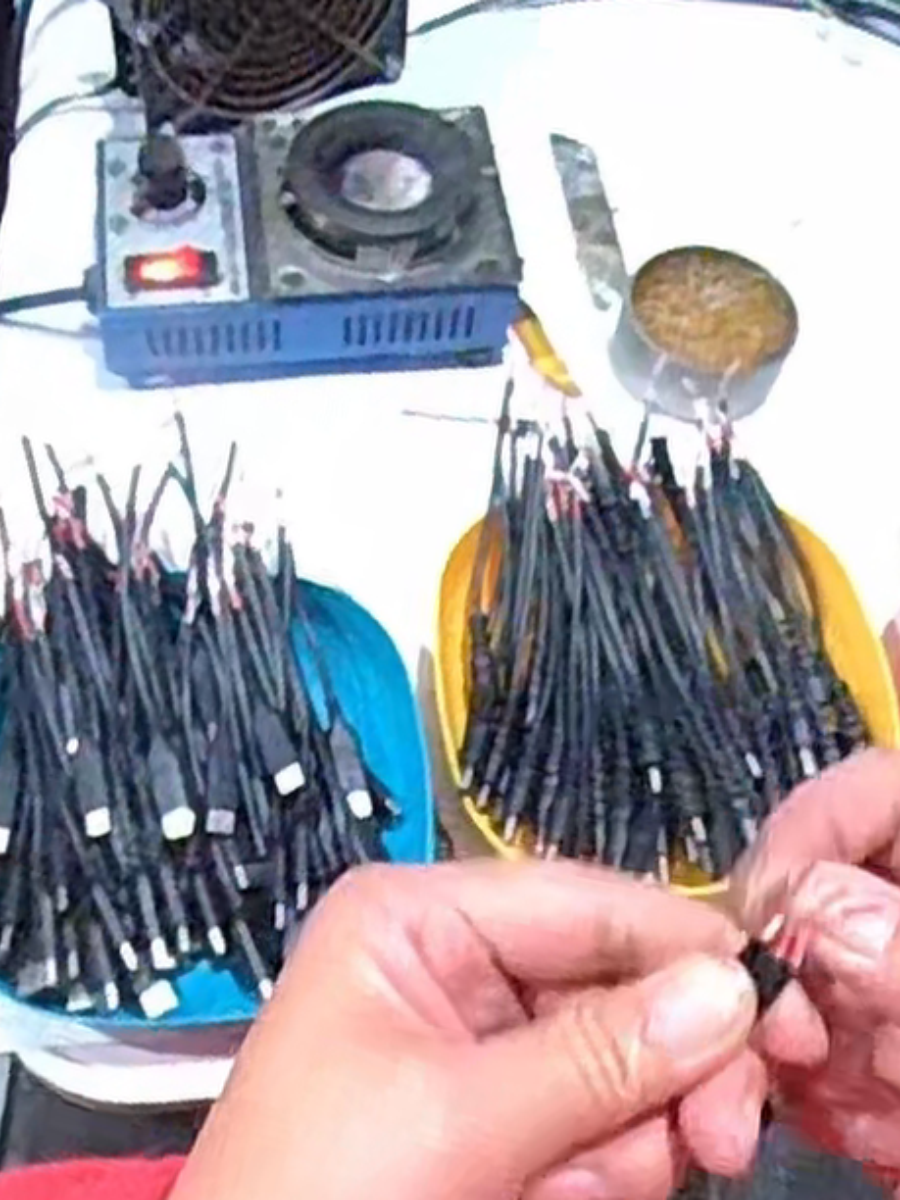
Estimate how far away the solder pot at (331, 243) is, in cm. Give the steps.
Opposite edges: (90, 273), (515, 243)
Physical size ≈ 15.8 cm
Apparent size = √((515 − 90)² + (273 − 243)²) = 426 px
Focal length ≈ 1420 px
Depth = focal length × physical size / apparent size = 1420 × 15.8 / 426 = 52.7 cm
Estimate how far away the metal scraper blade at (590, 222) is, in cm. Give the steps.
Opposite edges: (566, 135), (609, 310)
Physical size ≈ 7.3 cm
Apparent size = √((609 − 566)² + (310 − 135)²) = 180 px
Depth = focal length × physical size / apparent size = 1420 × 7.3 / 180 = 57.6 cm
